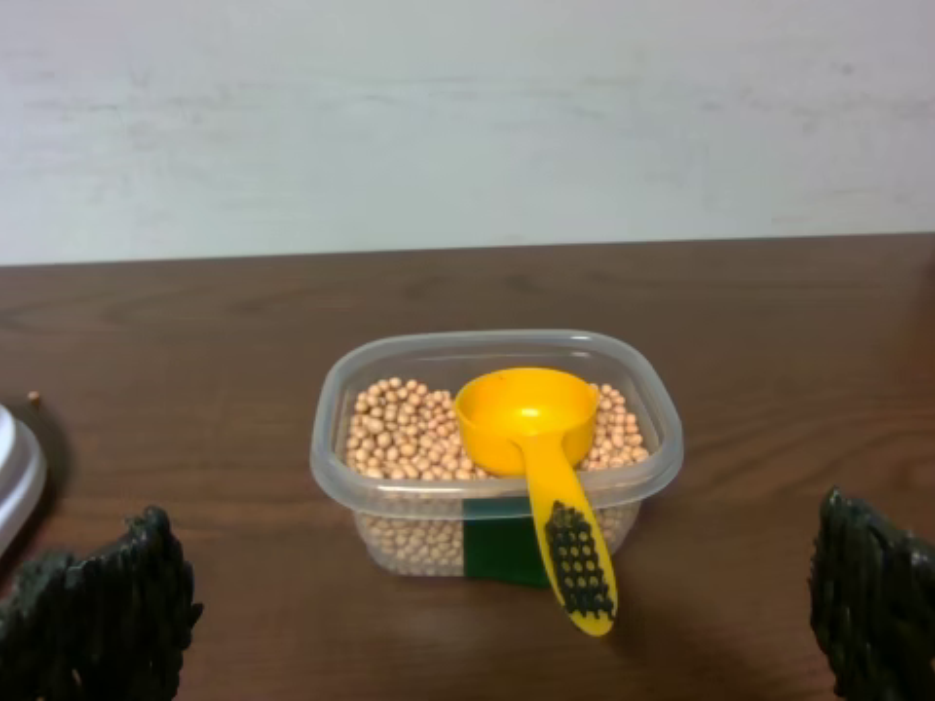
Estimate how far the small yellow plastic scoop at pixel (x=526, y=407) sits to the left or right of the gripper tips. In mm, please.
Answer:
Something like 19 mm to the right.
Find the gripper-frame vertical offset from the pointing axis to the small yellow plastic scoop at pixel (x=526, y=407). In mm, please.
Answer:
The gripper should go 83 mm down.
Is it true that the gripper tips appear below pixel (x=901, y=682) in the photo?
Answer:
No.
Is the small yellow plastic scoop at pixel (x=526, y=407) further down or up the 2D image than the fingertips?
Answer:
In the 2D image, the small yellow plastic scoop at pixel (x=526, y=407) appears further up.
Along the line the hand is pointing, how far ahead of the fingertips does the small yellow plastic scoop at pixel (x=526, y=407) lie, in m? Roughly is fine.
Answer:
0.19 m more.
